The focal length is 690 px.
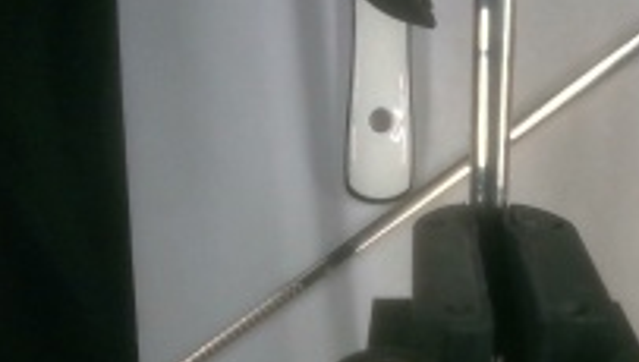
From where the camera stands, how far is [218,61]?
0.613 ft

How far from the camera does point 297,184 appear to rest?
0.594ft

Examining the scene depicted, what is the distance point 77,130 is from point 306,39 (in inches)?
4.09

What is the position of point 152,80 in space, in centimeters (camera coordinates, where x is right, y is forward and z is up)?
(-4.2, 18.7, 2.6)

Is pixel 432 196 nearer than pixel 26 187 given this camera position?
Yes

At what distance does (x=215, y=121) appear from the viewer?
0.185 m

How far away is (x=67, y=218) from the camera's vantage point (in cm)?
24.6

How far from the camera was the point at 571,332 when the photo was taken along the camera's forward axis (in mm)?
61

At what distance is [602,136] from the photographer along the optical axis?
17.8 cm

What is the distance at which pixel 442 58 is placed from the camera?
7.22 inches

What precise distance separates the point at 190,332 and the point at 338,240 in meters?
0.043

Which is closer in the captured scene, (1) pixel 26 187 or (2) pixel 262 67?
(2) pixel 262 67

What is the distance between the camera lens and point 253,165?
0.182 m

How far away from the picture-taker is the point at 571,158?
17.8 cm

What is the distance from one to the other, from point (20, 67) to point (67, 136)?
31mm

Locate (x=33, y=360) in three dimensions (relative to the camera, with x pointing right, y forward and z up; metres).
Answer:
(-0.092, 0.236, -0.059)

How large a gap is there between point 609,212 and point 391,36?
7.4 centimetres

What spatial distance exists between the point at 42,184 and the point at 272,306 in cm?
11.3

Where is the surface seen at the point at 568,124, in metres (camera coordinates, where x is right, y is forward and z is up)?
(0.067, 0.179, 0.015)

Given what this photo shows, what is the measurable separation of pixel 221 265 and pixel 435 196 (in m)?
0.058
